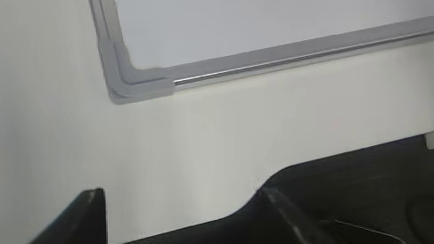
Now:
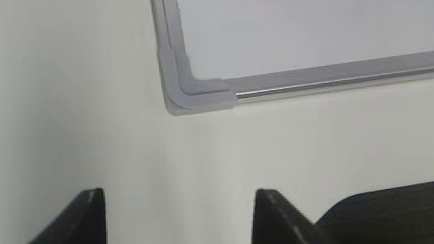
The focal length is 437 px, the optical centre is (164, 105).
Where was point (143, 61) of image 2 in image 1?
[84, 54]
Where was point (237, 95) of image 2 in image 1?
[175, 82]
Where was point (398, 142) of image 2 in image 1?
[321, 114]
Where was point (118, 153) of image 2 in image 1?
[66, 144]
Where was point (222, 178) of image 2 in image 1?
[165, 160]
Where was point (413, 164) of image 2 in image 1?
[335, 133]
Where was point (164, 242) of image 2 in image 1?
[114, 223]
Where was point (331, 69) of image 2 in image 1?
[258, 52]
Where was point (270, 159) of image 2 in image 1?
[208, 139]
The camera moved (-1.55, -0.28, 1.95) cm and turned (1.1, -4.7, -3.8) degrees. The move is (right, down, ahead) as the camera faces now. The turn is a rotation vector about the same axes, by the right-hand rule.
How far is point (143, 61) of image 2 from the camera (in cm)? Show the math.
Match in image 1: (84, 54)
Lens distortion: small
Corrected for the turn = (84, 54) rotated by (-1.1, 4.7, 3.8) degrees = (124, 59)
Shift in x = 124 − 143 = -19 px
Pixels from centre = 124 − 164 = -40 px
Depth = (focal length × move right − pixels from centre × move ahead) / shift = (437 × (-1.55) − (-40) × 1.95) / (-19) = (-677.35 − (-78)) / (-19) = -599.35 / (-19) = 31.5 cm
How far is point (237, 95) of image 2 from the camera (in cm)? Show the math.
Match in image 1: (175, 82)
Lens distortion: small
Corrected for the turn = (175, 82) rotated by (-1.1, 4.7, 3.8) degrees = (212, 92)
Shift in x = 212 − 237 = -25 px
Pixels from centre = 212 − 164 = 48 px
Depth = (focal length × move right − pixels from centre × move ahead) / shift = (437 × (-1.55) − 48 × 1.95) / (-25) = (-677.35 − 93.6) / (-25) = -770.95 / (-25) = 30.8 cm
